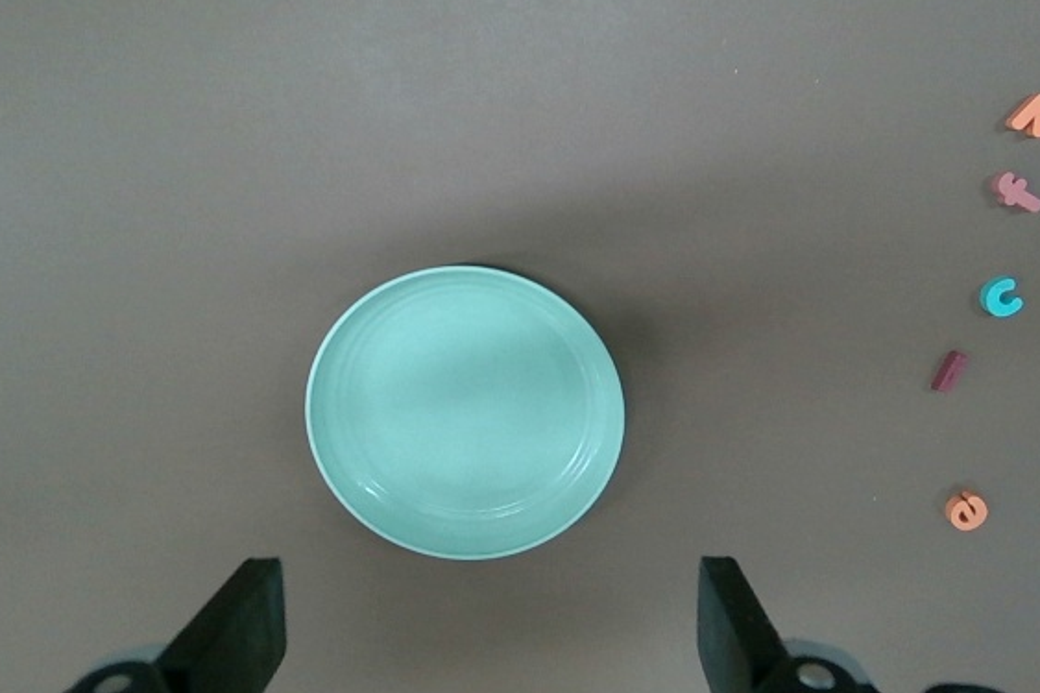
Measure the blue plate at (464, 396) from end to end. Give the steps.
True span ≈ 19.6 cm
Edges: (307, 413), (623, 413)
Span in pixels = 623 - 307 = 316 px
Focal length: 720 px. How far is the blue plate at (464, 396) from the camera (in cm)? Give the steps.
Depth = focal length × true span / span in pixels = 720 × 19.6 / 316 = 44.7 cm
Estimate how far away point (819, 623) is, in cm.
51.8
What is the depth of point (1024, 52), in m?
0.418
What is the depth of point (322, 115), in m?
0.420
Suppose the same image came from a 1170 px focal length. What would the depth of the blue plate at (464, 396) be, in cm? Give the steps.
Depth = focal length × true span / span in pixels = 1170 × 19.6 / 316 = 72.6 cm
